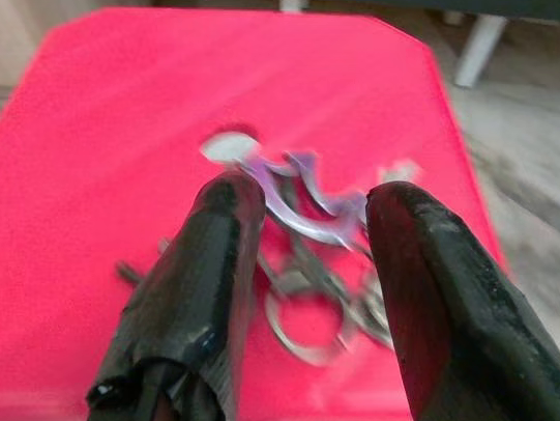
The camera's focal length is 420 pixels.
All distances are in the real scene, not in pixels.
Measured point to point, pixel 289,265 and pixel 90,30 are 22.0 cm apart.
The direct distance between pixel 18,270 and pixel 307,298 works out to 11.5 cm.
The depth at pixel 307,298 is 15.8 cm.
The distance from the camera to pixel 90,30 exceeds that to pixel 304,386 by 12.8 cm.
